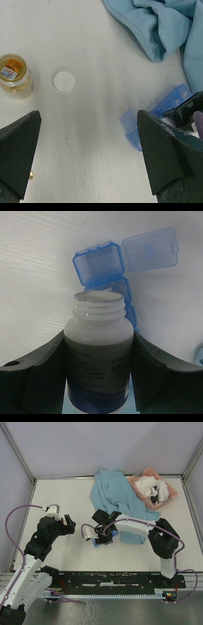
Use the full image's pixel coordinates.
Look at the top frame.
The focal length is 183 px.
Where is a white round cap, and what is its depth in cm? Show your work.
Pixel: (65, 81)
Edges: (53, 82), (75, 82)
Span in pixels = 75 - 53 = 22 px
Actual span ≈ 3.9 cm
Depth = focal length * actual span / span in pixels = 183 * 3.9 / 22 = 32.4 cm
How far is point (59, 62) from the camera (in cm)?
34.3
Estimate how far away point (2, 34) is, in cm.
32.6
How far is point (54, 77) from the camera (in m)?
0.333
